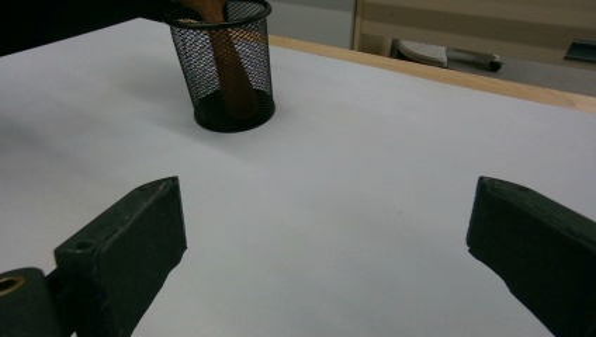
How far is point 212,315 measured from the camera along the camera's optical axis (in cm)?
16.0

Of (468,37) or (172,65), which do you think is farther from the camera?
(468,37)

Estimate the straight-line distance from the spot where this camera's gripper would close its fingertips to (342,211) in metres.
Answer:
0.106

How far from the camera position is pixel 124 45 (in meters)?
0.479

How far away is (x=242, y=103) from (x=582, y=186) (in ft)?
0.906

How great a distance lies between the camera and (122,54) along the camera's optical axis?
1.480 ft

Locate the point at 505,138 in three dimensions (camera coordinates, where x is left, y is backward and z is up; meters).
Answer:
(-0.188, -0.275, 0.027)

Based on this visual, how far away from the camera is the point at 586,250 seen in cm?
6.0

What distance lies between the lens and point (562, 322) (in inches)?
2.61

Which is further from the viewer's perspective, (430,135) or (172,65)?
(172,65)

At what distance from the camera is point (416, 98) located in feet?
1.089

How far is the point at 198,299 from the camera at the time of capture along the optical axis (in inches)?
6.55

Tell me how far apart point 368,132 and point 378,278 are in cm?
14.9

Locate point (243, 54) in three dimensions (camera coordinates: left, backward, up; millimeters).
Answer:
(44, -249, 93)

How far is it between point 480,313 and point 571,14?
1.335m

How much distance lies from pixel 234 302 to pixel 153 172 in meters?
0.136

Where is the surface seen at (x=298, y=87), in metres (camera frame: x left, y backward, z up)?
(-0.002, -0.358, 0.094)

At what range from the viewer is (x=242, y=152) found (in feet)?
0.870

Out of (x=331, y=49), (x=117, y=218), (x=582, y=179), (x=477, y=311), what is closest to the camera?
(x=117, y=218)

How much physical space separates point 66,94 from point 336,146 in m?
0.323

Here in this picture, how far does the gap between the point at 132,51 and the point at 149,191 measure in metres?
0.474

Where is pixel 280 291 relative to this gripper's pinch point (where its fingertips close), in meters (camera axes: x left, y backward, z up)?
(0.018, -0.057, -0.062)

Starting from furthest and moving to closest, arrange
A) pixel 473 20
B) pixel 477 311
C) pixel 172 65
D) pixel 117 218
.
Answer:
pixel 473 20, pixel 172 65, pixel 477 311, pixel 117 218

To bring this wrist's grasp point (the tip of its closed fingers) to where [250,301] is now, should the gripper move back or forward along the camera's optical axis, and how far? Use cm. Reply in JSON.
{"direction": "forward", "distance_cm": 5.3}

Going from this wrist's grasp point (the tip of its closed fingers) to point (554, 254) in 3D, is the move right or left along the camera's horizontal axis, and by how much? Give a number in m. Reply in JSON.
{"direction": "right", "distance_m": 0.048}

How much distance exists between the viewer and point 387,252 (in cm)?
18.8

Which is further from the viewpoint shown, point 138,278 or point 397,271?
point 397,271
